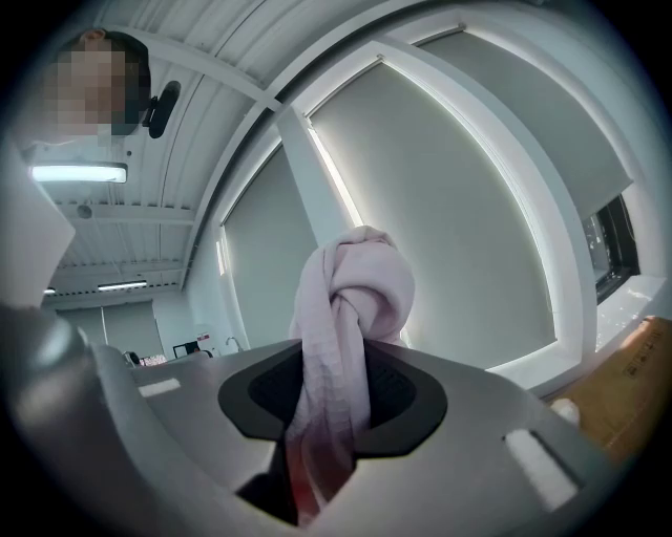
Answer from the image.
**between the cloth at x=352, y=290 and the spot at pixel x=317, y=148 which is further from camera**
spot at pixel x=317, y=148

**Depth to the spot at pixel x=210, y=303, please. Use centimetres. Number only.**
201.1

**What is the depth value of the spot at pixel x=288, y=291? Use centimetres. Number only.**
120.0

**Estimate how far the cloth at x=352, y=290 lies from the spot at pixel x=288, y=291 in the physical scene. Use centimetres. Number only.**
118.5

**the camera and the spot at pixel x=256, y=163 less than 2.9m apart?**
yep

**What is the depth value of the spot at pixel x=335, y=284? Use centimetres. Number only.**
9.7

